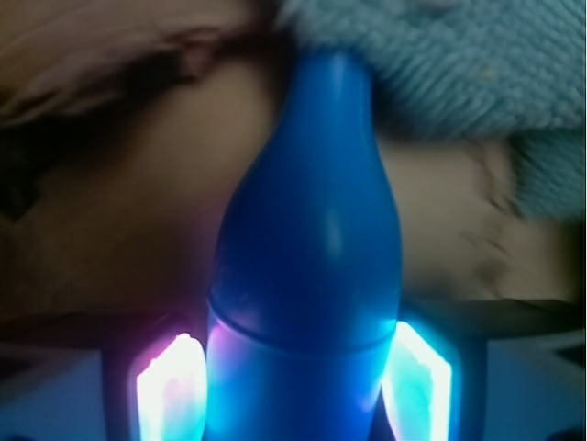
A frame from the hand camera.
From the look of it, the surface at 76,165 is seven centimetres from the camera.
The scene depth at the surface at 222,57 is seven centimetres.
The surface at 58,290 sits eight centimetres from the camera.
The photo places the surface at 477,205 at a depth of eight centimetres.
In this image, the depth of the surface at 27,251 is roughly seven centimetres.
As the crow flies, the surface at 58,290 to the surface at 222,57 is seven centimetres.
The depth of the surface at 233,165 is eight centimetres.
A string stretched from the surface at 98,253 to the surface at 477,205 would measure ten centimetres.
